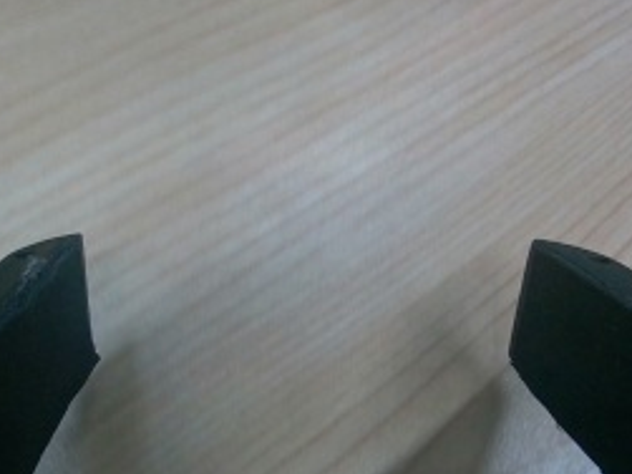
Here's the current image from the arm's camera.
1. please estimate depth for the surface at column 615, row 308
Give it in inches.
3.0 in.
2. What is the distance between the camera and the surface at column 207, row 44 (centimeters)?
14.7 cm.
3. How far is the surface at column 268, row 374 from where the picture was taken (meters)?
0.104 m.
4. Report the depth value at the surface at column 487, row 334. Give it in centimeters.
11.4 cm.
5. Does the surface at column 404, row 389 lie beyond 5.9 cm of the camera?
Yes.
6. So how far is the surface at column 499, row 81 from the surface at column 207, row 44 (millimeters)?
78 mm.
